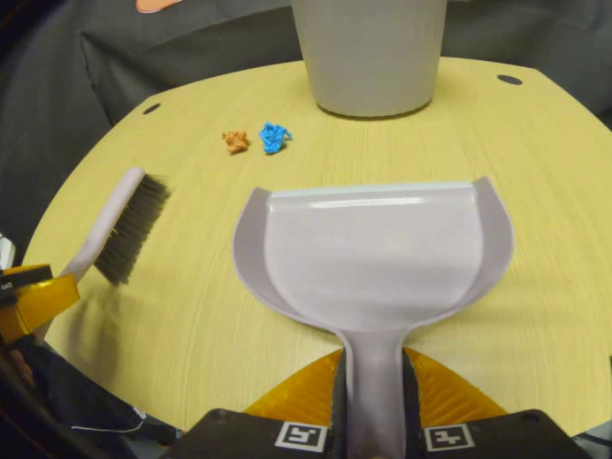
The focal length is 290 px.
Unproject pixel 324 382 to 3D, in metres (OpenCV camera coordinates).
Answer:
(0.004, 0.078, 0.111)

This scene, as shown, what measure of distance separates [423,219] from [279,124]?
281 mm

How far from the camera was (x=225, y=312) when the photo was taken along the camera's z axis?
0.23 metres

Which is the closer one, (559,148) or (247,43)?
(559,148)

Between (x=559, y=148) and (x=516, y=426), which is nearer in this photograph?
(x=516, y=426)

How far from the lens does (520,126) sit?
11.76 inches

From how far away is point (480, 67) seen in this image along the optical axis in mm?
446

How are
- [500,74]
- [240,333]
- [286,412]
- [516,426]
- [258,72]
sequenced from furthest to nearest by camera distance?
[258,72] > [500,74] > [240,333] > [286,412] > [516,426]

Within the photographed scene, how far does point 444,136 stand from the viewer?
309 mm

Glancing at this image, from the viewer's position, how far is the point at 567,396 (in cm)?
10.4

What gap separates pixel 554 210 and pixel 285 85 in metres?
0.51

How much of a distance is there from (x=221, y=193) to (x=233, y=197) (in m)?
0.02

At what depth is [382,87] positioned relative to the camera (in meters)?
0.31

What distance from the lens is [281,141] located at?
347 millimetres

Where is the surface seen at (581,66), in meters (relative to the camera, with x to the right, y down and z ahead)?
(0.656, -0.498, 0.337)

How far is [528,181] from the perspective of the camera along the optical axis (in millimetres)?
236

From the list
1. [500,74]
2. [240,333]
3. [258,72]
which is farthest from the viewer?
[258,72]

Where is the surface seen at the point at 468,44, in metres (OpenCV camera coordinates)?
(0.350, -0.519, 0.462)

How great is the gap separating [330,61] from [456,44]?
451mm

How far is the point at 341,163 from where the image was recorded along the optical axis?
31.1 cm

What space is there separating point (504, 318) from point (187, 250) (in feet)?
0.98

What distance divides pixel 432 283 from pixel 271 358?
0.450ft

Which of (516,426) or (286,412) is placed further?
(286,412)
